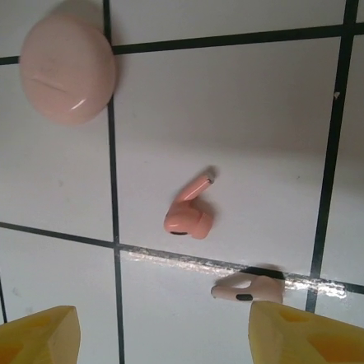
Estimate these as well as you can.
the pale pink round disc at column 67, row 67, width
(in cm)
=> 5 cm
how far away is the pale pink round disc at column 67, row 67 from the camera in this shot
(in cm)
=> 14 cm
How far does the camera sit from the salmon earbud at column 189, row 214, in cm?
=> 15 cm
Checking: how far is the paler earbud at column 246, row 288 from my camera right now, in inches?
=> 6 in
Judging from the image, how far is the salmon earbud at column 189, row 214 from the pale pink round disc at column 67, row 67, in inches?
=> 3 in
